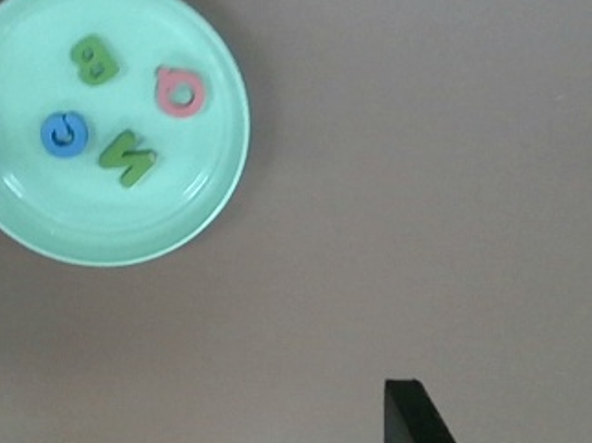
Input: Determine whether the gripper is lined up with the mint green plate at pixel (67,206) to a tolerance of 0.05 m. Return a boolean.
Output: false
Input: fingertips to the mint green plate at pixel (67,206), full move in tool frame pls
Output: 0.094 m to the left / 0.030 m down / 0.337 m forward
